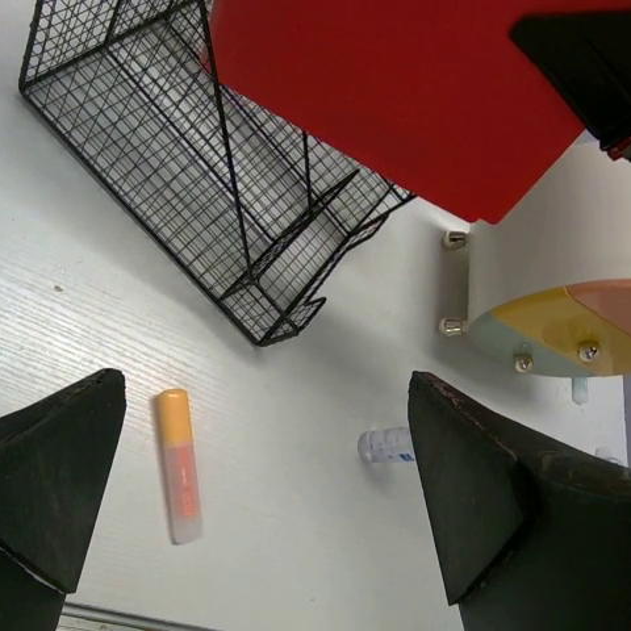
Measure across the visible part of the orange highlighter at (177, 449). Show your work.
Physical size: about 12.0 cm
Edges: (171, 389), (188, 542)
Size in pixels = sqrt((188 - 171)^2 + (542 - 389)^2) = 154 px
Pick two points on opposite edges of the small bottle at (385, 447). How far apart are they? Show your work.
Physical size: about 3.1 cm
Edges: (384, 429), (387, 462)
Size in pixels = sqrt((387 - 384)^2 + (462 - 429)^2) = 33 px
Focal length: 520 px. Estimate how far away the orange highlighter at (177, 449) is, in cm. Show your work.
Depth = focal length * physical size / size in pixels = 520 * 12.0 / 154 = 40.5 cm
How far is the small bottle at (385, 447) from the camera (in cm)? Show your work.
Depth = focal length * physical size / size in pixels = 520 * 3.1 / 33 = 48.8 cm
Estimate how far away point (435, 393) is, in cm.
11.9
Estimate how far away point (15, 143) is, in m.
0.410
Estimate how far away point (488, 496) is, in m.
0.087
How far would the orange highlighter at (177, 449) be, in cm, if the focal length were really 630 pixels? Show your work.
Depth = focal length * physical size / size in pixels = 630 * 12.0 / 154 = 49.1 cm
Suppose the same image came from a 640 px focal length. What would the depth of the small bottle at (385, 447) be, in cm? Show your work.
Depth = focal length * physical size / size in pixels = 640 * 3.1 / 33 = 60.1 cm
